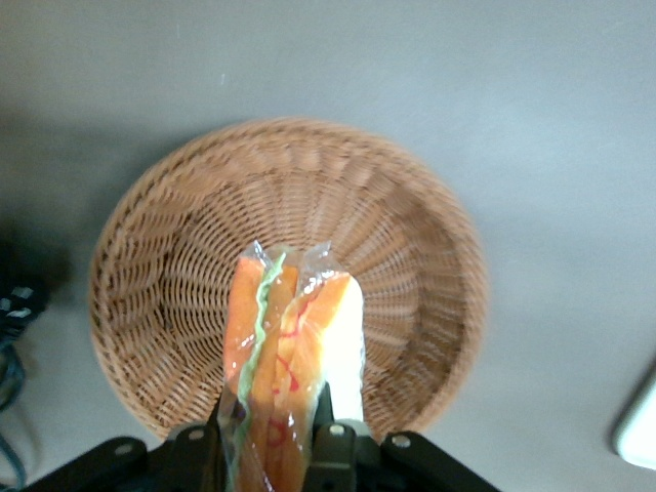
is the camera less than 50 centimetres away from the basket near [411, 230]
yep
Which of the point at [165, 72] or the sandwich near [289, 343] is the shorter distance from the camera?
the sandwich near [289, 343]
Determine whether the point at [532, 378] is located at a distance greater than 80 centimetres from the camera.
nope
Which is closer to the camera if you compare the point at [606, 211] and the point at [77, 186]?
the point at [77, 186]
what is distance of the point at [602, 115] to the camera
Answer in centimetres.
32.2 centimetres
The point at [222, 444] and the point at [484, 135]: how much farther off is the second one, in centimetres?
19.7 centimetres
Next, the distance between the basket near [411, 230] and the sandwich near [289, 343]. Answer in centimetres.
20.1 centimetres
